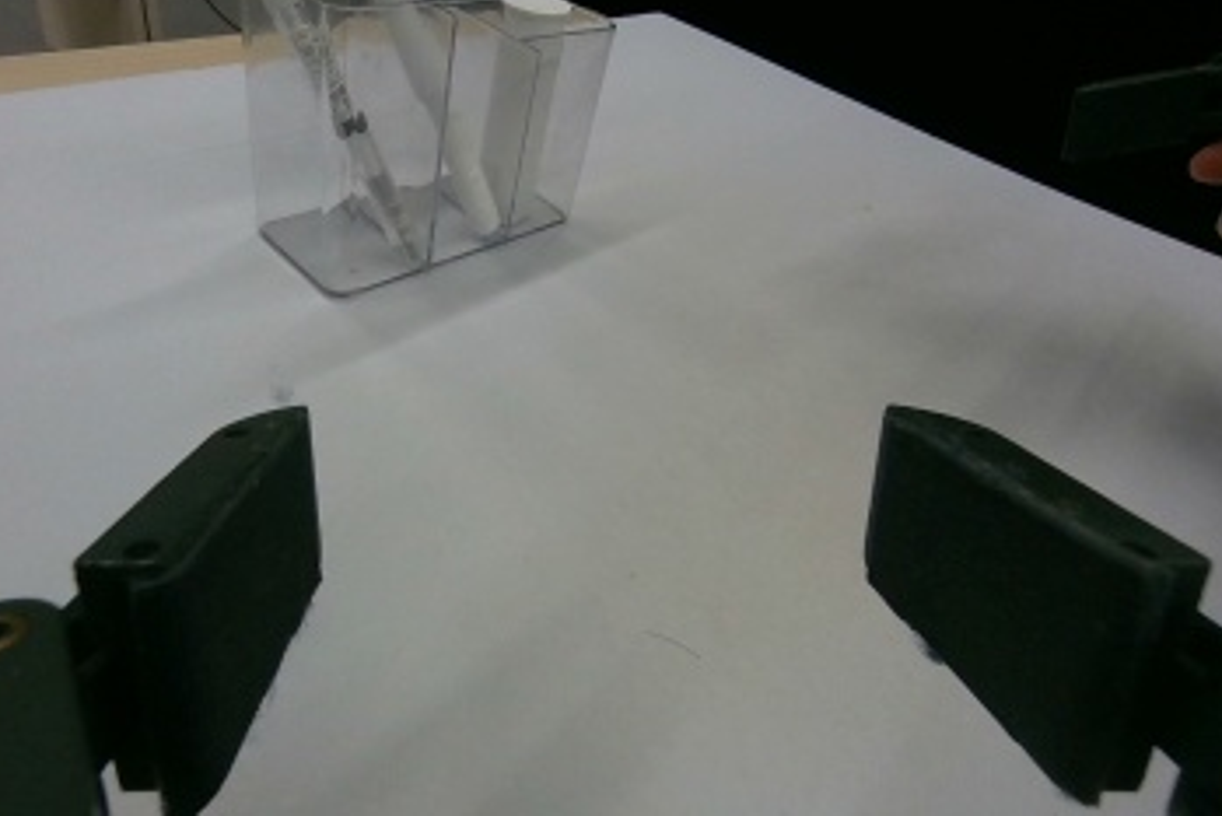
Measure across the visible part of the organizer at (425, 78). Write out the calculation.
True size ≈ 13.0 cm
Edge pixels: (253, 136), (586, 136)
Apparent size = 586 - 253 = 333 px
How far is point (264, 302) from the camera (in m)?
0.270
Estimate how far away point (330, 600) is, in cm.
18.8
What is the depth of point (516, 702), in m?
0.178
